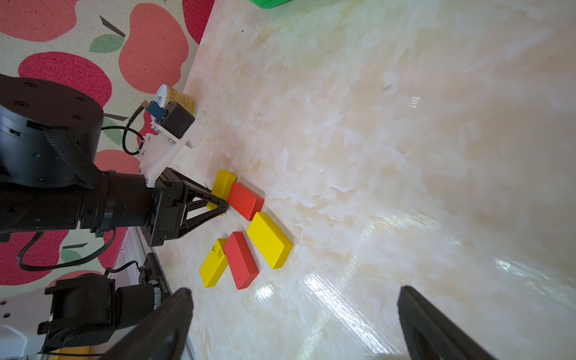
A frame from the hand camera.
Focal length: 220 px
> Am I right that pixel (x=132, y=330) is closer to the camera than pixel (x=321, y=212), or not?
yes
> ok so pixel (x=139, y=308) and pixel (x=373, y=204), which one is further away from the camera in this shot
Pixel (x=139, y=308) lies farther out.
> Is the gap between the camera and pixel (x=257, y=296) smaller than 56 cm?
yes
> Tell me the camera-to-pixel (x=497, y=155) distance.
14.6 cm.
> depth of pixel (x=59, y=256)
Looks like 58.9 cm.
